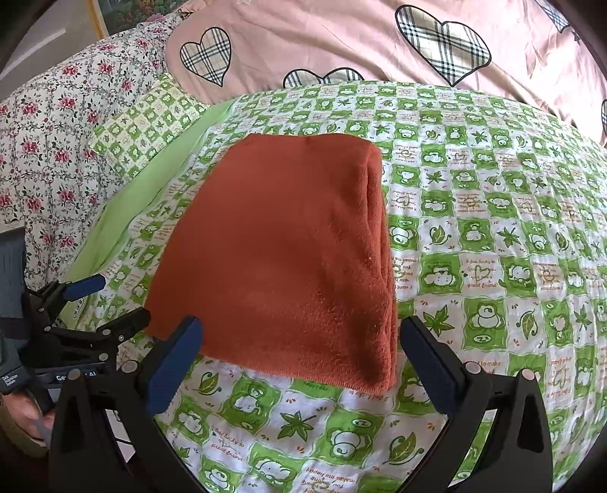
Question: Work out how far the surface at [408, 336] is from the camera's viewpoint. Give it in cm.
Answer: 9.9 cm

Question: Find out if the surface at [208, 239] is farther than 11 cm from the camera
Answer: yes

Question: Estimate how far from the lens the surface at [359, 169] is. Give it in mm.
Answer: 223 mm

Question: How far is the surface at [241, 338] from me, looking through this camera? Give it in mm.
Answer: 163 mm

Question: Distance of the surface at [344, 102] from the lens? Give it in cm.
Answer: 38.6 cm

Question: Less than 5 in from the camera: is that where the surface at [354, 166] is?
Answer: no

